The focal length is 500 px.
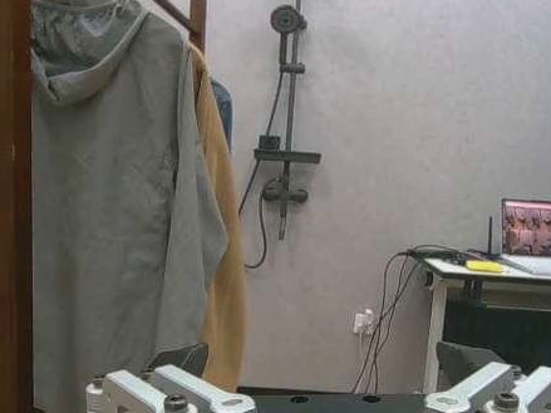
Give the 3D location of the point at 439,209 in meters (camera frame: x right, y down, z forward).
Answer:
(0.729, 0.012, 2.160)

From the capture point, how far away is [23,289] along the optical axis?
2.195 feet

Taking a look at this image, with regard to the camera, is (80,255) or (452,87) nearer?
(80,255)

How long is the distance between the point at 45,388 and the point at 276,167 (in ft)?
5.060

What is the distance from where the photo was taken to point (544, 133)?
6.954 ft

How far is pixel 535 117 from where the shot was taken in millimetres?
2118

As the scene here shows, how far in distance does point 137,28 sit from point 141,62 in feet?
0.143

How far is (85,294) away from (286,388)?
1.691 metres

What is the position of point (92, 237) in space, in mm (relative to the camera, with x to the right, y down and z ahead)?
(-261, 46, 715)

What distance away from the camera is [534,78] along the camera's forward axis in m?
2.111

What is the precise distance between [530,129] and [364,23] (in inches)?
33.68

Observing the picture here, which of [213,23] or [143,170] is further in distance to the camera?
[213,23]

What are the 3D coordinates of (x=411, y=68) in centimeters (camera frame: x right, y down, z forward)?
(58.3, -59.1, 213.5)

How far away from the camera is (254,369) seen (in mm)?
2236

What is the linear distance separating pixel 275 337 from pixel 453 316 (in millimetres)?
788

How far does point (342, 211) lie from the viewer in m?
2.180

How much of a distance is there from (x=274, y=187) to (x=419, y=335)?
933 millimetres

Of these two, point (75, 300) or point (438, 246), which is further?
point (438, 246)

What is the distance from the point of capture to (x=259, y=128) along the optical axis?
2.180m

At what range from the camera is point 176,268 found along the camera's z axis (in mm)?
680

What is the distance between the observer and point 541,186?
2132 mm
